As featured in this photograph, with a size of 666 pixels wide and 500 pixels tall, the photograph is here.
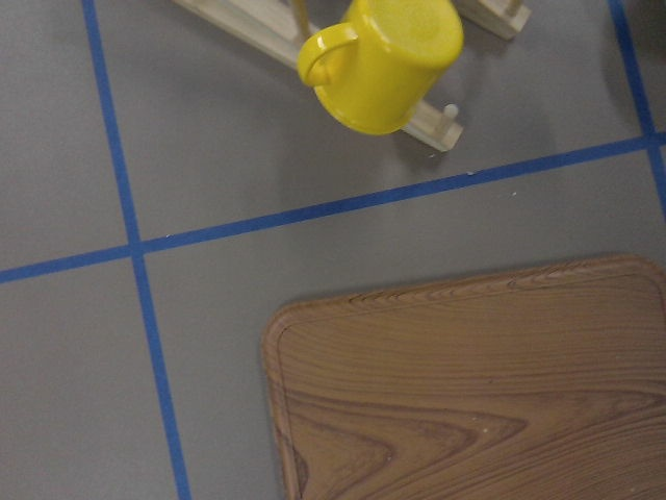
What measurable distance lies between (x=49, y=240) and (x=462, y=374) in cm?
33.5

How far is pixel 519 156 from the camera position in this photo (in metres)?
0.37

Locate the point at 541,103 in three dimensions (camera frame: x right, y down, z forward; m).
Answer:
(0.159, -0.113, 0.367)

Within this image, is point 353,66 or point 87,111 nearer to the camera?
point 353,66

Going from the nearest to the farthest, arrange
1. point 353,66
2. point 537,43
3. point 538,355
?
point 353,66, point 538,355, point 537,43

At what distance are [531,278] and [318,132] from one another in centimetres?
19.1

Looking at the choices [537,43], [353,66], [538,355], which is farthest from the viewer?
[537,43]

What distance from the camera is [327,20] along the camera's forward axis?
0.37m

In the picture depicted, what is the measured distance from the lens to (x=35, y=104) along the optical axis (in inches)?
15.24

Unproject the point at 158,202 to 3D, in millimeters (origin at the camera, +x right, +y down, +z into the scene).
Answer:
(-137, -39, 379)

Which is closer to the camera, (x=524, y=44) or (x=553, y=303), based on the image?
(x=553, y=303)

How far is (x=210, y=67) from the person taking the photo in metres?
0.38

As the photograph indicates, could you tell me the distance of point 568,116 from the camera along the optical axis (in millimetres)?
365

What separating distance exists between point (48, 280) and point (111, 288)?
0.05 m

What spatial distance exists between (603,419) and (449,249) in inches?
6.32

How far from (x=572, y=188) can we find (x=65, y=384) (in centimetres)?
41.9

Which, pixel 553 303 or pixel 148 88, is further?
pixel 148 88

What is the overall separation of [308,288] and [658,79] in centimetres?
30.8

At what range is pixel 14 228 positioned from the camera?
1.261 ft

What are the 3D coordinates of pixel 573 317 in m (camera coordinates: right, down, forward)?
(0.172, 0.047, 0.345)

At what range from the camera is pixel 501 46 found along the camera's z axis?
370 millimetres

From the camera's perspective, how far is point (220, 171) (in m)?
0.38

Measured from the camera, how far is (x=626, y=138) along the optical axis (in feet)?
1.19
